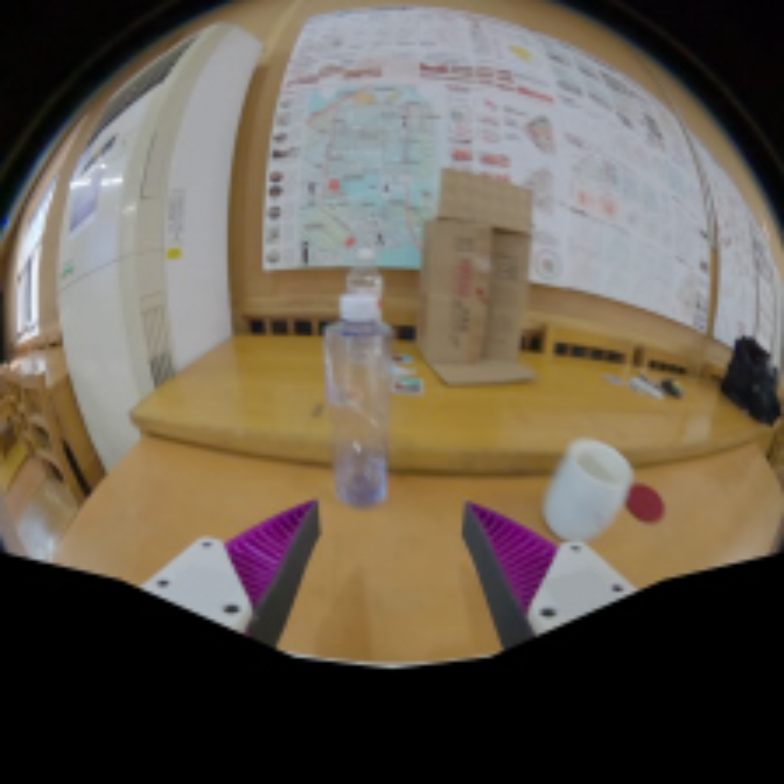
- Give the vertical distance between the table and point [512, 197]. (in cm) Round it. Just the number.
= 42
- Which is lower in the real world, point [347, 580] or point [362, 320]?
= point [347, 580]
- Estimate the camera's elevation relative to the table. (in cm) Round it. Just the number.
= 28
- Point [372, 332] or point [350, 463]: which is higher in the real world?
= point [372, 332]
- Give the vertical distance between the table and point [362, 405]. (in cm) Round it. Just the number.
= 14
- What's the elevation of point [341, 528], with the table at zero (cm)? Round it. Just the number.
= 0
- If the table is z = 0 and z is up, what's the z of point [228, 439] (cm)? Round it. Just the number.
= 3
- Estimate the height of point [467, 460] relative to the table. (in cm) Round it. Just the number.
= 3
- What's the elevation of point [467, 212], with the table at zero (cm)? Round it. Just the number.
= 36
